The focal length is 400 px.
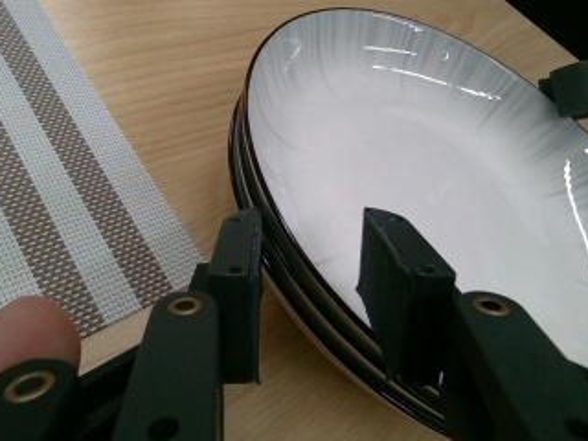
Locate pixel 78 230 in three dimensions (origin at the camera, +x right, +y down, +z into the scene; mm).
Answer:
(-70, 3, 126)

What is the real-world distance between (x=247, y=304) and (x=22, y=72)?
0.148 meters

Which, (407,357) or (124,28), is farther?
(124,28)

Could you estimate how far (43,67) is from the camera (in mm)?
157

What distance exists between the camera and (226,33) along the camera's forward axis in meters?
0.222

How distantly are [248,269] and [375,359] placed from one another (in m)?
0.038

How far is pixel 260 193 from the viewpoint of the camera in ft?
0.316

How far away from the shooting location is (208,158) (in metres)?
0.165

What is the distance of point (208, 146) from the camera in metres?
0.169

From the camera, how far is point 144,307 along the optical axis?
0.396 ft

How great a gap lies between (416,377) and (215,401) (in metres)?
0.044

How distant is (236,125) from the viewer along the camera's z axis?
0.384 feet

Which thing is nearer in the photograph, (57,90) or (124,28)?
(57,90)

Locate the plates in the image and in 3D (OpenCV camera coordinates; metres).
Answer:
[441,155], at (0.072, -0.032, 0.198)

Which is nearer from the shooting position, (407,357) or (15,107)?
(407,357)

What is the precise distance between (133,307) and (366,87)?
0.465 ft

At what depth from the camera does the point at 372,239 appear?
89 millimetres

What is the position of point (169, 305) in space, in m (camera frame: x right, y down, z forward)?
(-0.021, 0.014, 0.065)

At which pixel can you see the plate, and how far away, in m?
(473, 158), 0.204 m
